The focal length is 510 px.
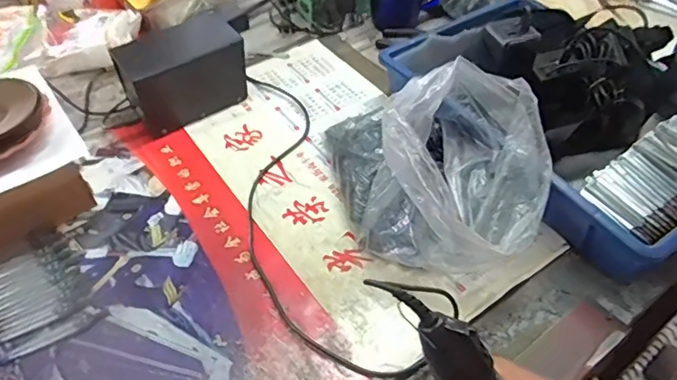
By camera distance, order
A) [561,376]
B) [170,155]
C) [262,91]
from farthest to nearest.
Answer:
[262,91], [170,155], [561,376]

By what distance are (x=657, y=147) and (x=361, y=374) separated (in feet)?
1.332

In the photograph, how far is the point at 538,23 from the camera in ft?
2.418

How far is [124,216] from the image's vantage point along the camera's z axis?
2.042 ft

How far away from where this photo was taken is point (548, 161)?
53.9 cm

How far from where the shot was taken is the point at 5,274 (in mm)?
568

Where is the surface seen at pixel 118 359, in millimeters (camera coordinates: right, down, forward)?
(-216, 167, 502)

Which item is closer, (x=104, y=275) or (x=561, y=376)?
(x=561, y=376)

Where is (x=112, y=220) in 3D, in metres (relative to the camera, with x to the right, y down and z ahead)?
(-0.273, 0.037, 0.618)

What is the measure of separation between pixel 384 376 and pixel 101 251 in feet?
1.145

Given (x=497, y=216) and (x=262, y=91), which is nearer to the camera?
(x=497, y=216)

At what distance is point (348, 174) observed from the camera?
614 millimetres

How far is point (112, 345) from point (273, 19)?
602mm

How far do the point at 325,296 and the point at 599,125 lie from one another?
386 mm

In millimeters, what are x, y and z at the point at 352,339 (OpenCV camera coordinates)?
(13, 148, 507)

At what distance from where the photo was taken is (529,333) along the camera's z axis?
1.646 ft

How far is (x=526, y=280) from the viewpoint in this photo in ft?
1.786

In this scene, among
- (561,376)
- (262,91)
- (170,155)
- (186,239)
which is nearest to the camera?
(561,376)

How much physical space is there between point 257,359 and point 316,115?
14.43 inches

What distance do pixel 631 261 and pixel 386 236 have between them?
0.237 meters

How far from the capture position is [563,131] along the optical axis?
61.2 centimetres

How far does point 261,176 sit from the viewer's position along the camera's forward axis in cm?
66.5
